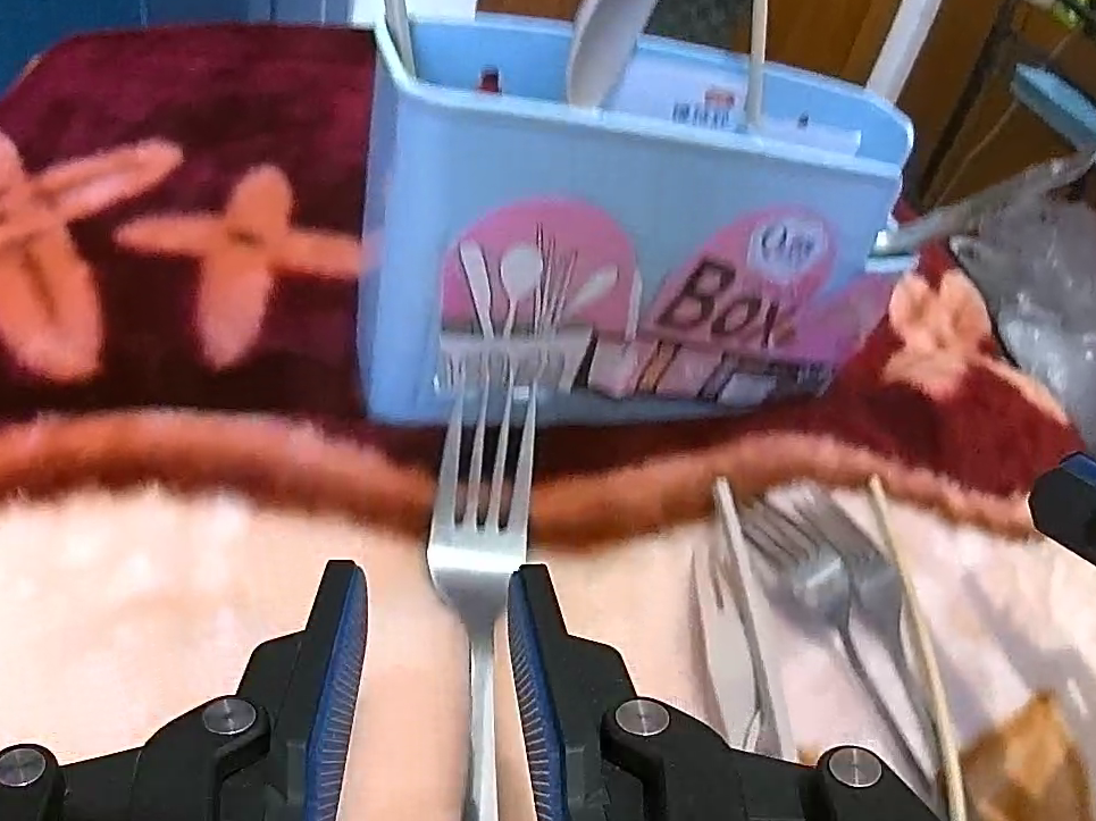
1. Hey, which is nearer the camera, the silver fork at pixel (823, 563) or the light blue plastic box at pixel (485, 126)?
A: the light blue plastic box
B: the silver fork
A
